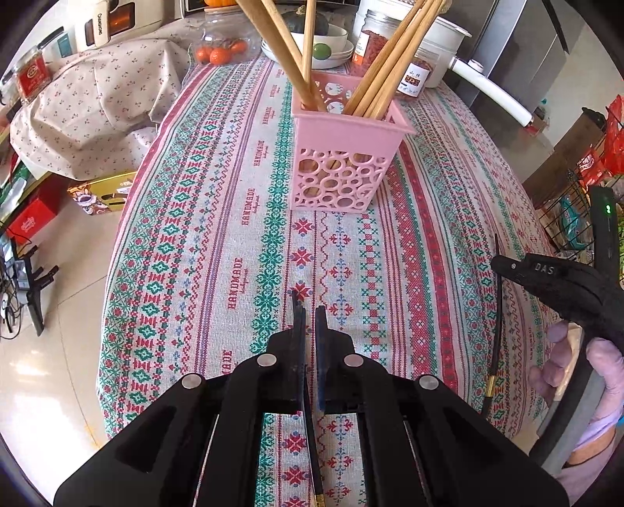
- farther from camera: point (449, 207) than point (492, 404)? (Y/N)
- Y
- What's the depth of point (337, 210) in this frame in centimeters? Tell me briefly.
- Looking through the camera, point (337, 210) is about 21.3 cm away.
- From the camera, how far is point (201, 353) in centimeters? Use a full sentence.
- As far as I can tell, point (201, 353) is 14.8 cm from the camera.
